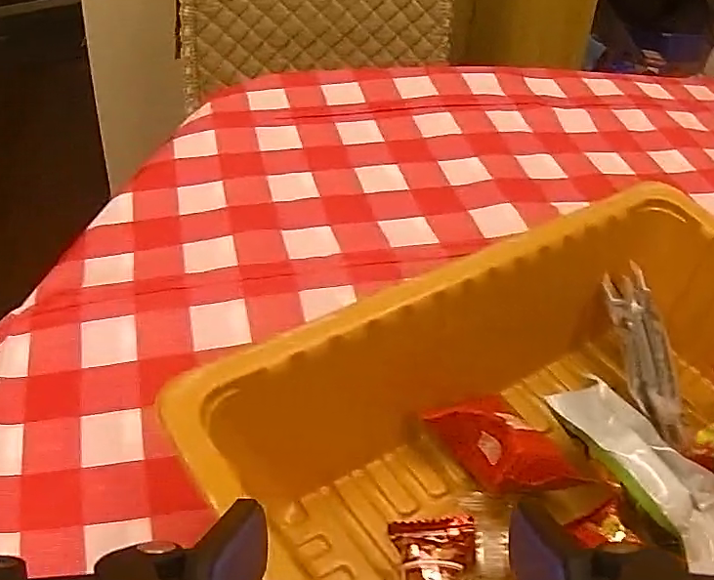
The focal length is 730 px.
Give me the depth of the red packet at pixel (501, 446). Answer in meters. Approximately 0.27 m.
Give me the depth of the silver pouch at pixel (641, 472). Answer in meters. Approximately 0.27 m.
Give me the depth of the point at (25, 138). Answer in meters. Approximately 1.85 m.
Give me the depth of the red-checked cloth at pixel (408, 159). Answer in meters. Approximately 0.47 m.
Give me the depth of the point at (601, 440). Answer in meters. Approximately 0.28 m.
Give me the depth of the point at (133, 212). Answer in meters. Approximately 0.42 m.
